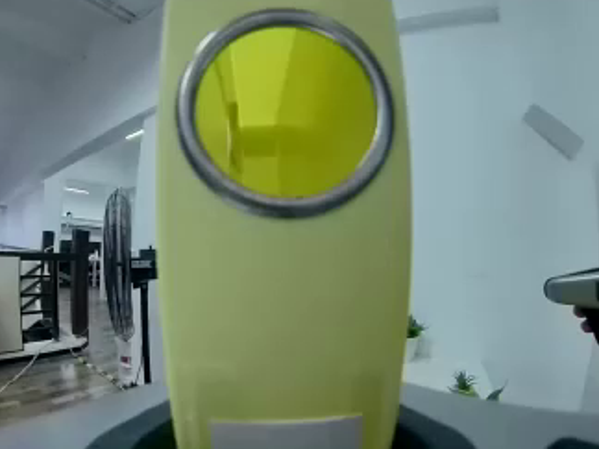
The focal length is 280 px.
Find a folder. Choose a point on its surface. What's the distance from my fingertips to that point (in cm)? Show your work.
Where the fingertips would meet: at (287, 362), depth ≈ 11.0 cm
Folder: at (276, 318), depth ≈ 6.2 cm
Ahead = object depth − fingertip depth = 6.2 − 11.0 = -4.8 cm
Right of the fingertips ≈ -0.6 cm
Down from the fingertips ≈ -3.4 cm
Distance = √(ahead² + right² + down²) = √((-4.8)² + (-0.6)² + (-3.4)²) = 5.9 cm
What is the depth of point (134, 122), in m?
2.040
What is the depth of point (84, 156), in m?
2.781
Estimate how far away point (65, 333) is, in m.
2.571
